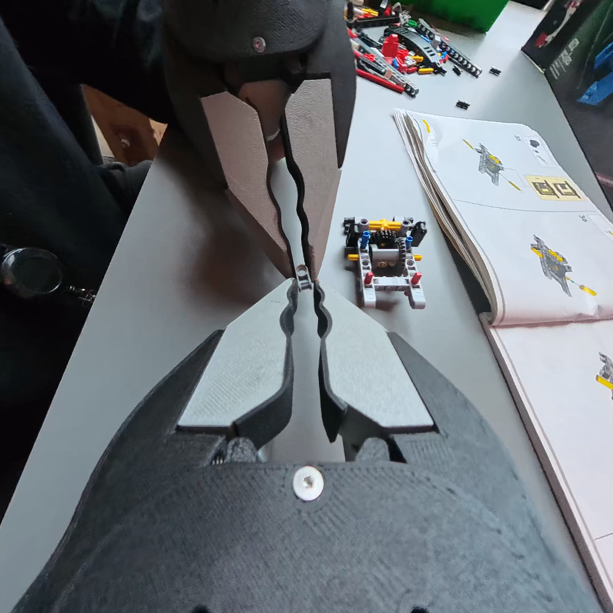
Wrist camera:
**Question:** Estimate depth: the spot at pixel (141, 31). (in m) No need to be exact. Use a full sentence.
**Answer:** The spot at pixel (141, 31) is at a depth of 0.19 m.

**Question:** What's the distance to the green bin at pixel (464, 10) from the camera position? (in m) No need to be exact. Use a full sentence.
**Answer:** From the viewpoint of this photo, the green bin at pixel (464, 10) is 0.42 m away.

**Question:** Distance of the open instruction book at pixel (530, 232) from the lens? (in m) No need to be exact. Use a full sentence.
**Answer:** The open instruction book at pixel (530, 232) has a depth from the camera of 0.24 m.

